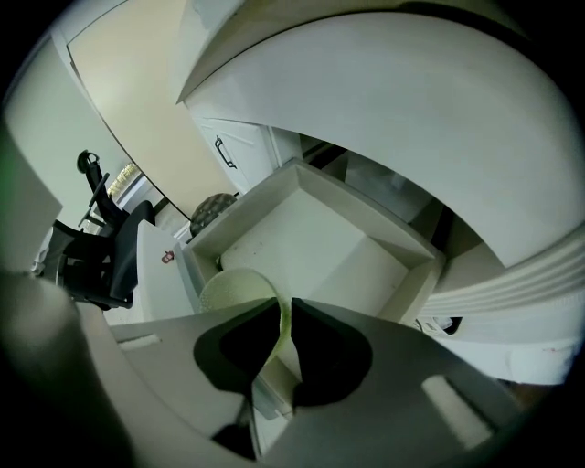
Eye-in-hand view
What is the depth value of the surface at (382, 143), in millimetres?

About 73 millimeters.

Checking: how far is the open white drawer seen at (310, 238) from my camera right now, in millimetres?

About 209 millimeters.

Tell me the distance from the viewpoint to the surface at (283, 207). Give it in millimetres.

About 240 millimeters.

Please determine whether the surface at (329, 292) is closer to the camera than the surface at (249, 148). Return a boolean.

True

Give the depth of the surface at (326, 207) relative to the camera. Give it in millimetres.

About 219 millimeters.

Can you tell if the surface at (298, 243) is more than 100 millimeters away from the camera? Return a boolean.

True

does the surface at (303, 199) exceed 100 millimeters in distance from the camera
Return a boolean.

True

